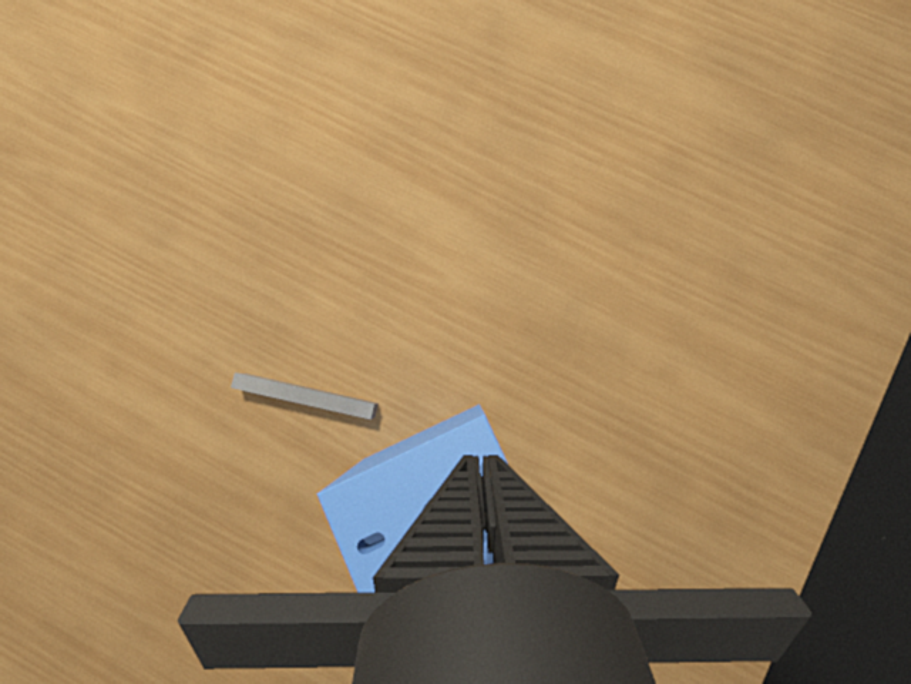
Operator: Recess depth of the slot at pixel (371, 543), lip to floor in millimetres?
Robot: 10
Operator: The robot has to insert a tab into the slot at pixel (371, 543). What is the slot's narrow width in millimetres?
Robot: 6
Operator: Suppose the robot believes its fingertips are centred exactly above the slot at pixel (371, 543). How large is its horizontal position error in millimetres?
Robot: 52
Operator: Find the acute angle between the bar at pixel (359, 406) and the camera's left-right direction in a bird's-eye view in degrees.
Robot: 12
